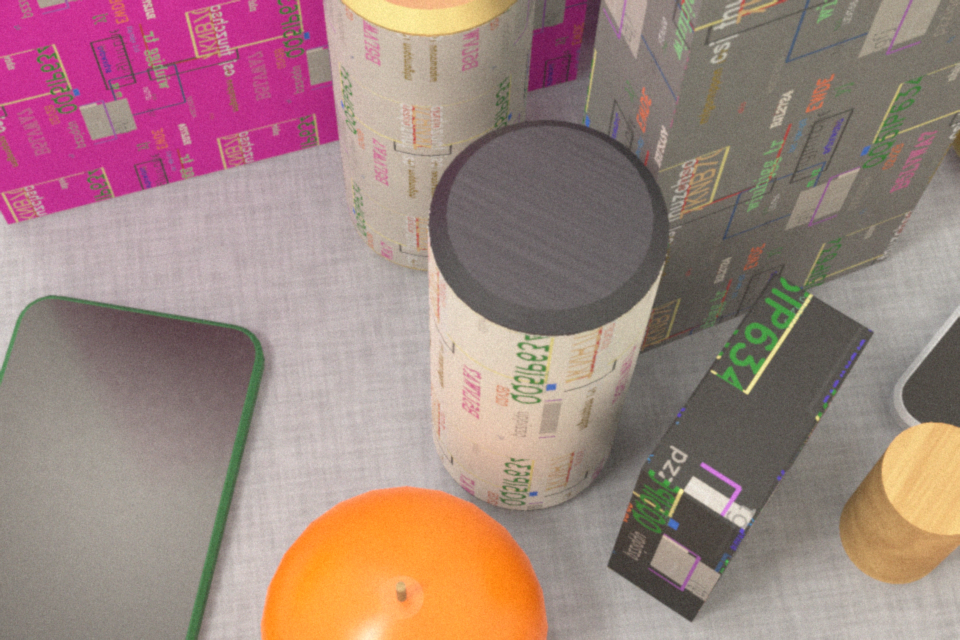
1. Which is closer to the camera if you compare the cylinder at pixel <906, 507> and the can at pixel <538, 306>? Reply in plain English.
Comparing how far the cylinder at pixel <906, 507> and the can at pixel <538, 306> are from the camera, the nearer is the can.
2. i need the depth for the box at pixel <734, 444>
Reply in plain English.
The depth of the box at pixel <734, 444> is 376 mm.
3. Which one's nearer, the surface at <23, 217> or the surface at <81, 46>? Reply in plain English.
Depth-wise, of the surface at <23, 217> and the surface at <81, 46>, the nearer is the surface at <81, 46>.
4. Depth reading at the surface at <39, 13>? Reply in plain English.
The surface at <39, 13> sits 407 mm from the camera.
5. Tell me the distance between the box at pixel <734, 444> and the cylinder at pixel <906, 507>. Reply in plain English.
distance from the box at pixel <734, 444> to the cylinder at pixel <906, 507> is roughly 64 mm
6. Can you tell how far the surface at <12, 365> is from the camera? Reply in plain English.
The surface at <12, 365> is at a depth of 466 mm.
